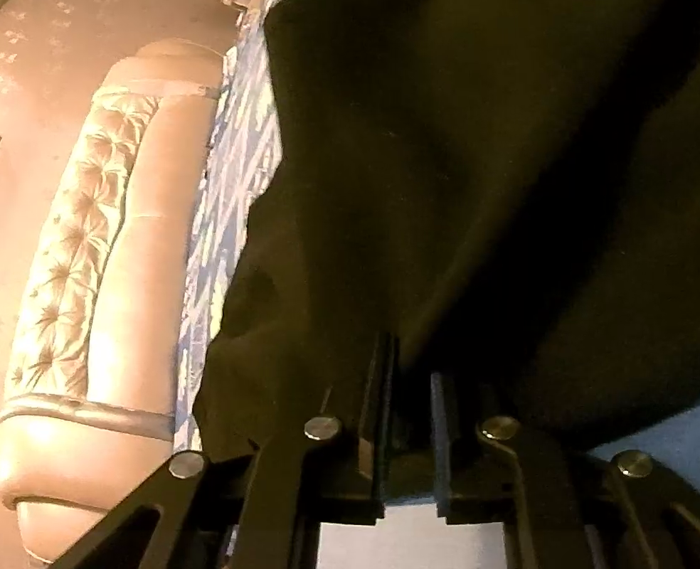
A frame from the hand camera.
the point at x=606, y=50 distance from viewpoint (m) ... 0.079
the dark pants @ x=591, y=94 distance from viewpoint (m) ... 0.084
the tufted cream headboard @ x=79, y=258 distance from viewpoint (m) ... 1.225
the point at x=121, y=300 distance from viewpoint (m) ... 1.170
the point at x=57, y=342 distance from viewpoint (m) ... 1.087
